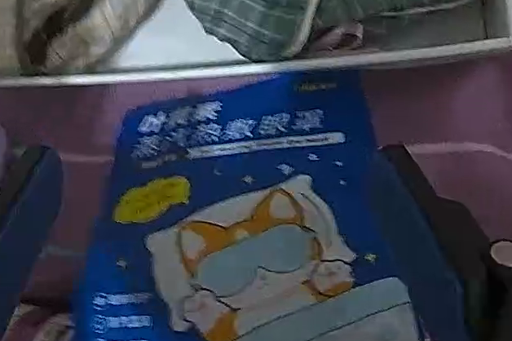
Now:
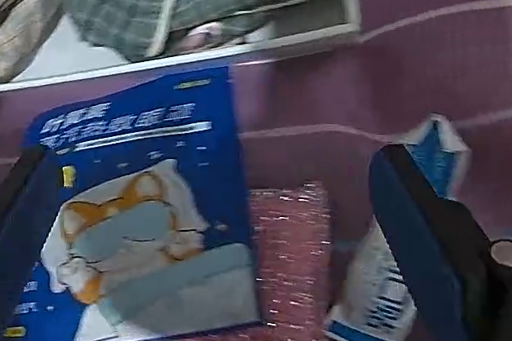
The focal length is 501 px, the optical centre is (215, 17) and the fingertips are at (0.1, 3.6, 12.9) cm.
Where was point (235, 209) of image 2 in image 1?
[383, 237]
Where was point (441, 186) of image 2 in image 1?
out of view
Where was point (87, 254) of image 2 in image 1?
[215, 286]
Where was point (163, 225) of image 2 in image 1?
[304, 254]
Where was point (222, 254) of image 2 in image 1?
[377, 290]
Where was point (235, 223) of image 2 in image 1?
[385, 253]
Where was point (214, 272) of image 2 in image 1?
[369, 312]
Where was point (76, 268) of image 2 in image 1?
[202, 303]
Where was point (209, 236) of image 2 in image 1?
[359, 269]
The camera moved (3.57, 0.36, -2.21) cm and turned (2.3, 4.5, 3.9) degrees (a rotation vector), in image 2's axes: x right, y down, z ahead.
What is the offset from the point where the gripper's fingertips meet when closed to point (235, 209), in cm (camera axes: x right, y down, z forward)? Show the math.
Same point in image 1: (383, 237)
Lens distortion: too large to triangulate
Depth ≈ 14.7 cm
Right of the camera ≈ 0.6 cm
Down from the camera ≈ 5.9 cm
Offset = (right, down, depth) − fingertips = (0.6, 5.9, 14.7) − (0.1, 3.6, 12.9) = (0.5, 2.3, 1.8) cm
Between the fingers? no
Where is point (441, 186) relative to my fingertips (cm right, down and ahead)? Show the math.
Same point in image 1: out of view, so can't triangulate
Depth ≈ 14.1 cm
Right of the camera ≈ 7.2 cm
Down from the camera ≈ 5.3 cm
Offset = (right, down, depth) − fingertips = (7.2, 5.3, 14.1) − (0.1, 3.6, 12.9) = (7.1, 1.7, 1.2) cm
Between the fingers? no
